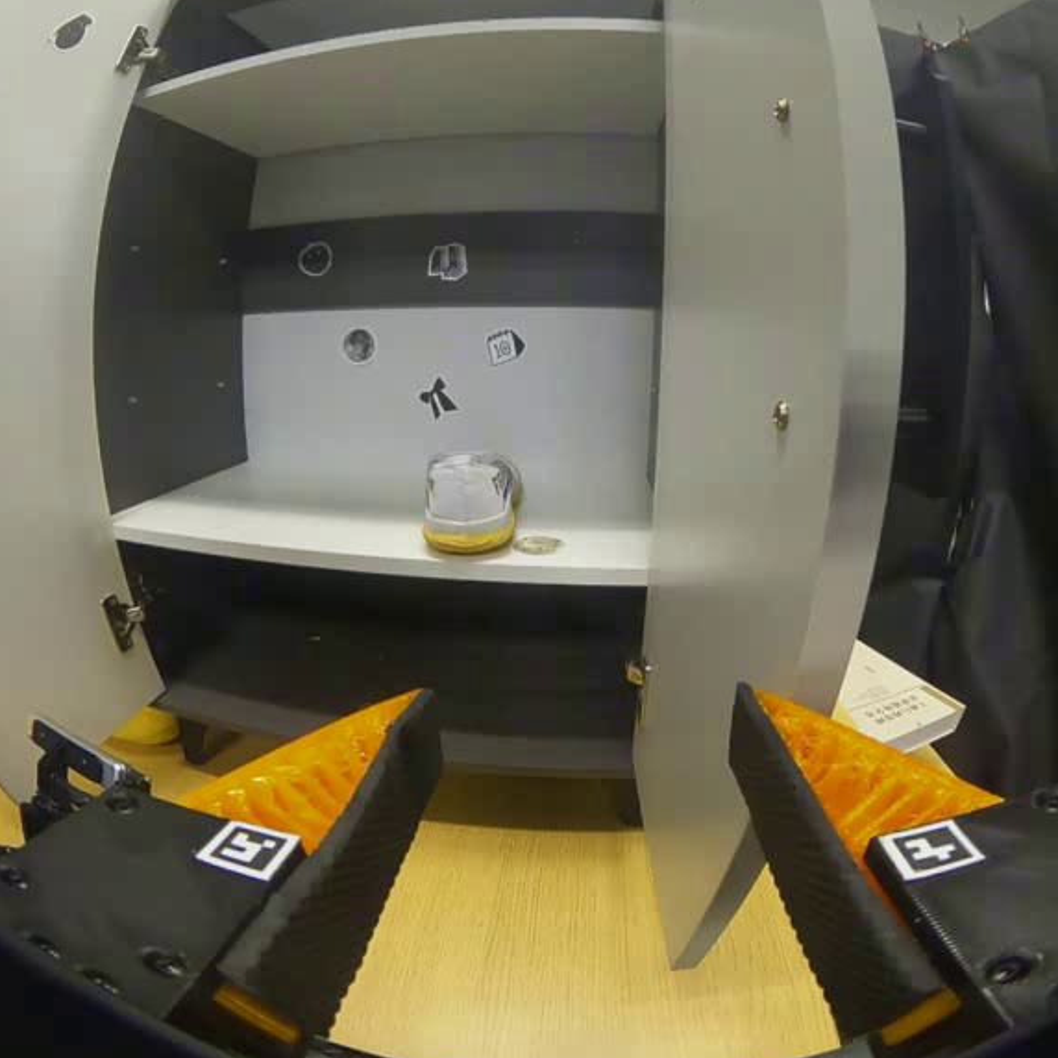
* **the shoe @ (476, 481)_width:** 6.6 cm
